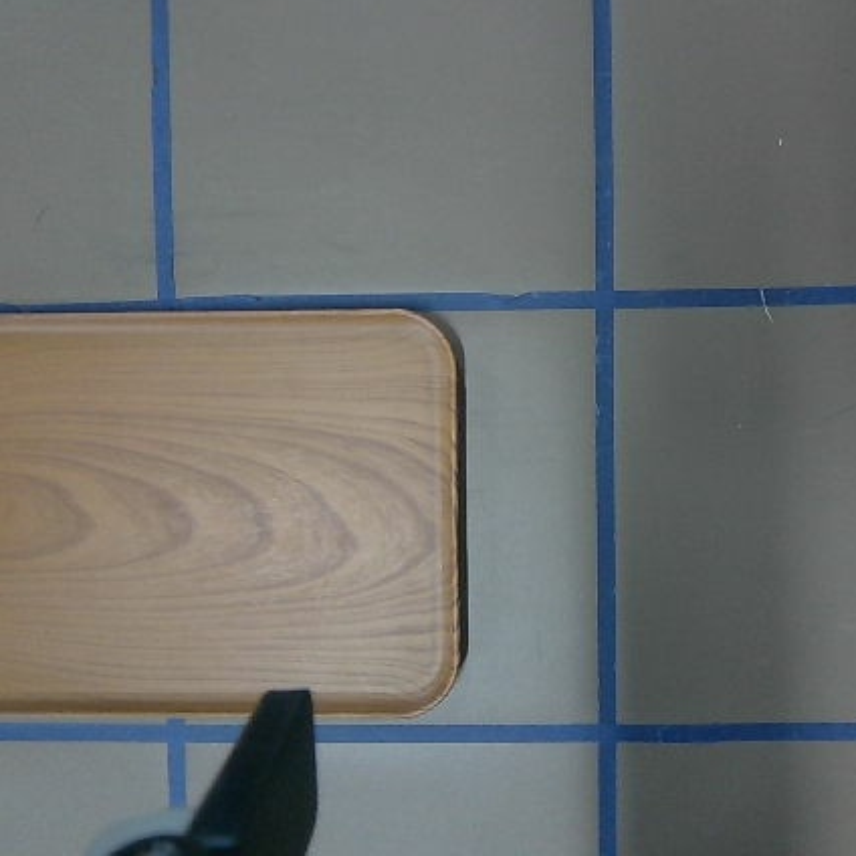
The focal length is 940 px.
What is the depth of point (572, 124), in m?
0.512
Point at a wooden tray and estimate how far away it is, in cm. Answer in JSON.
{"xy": [172, 511], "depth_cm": 52.3}
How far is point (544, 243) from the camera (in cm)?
51.4
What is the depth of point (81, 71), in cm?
51.9
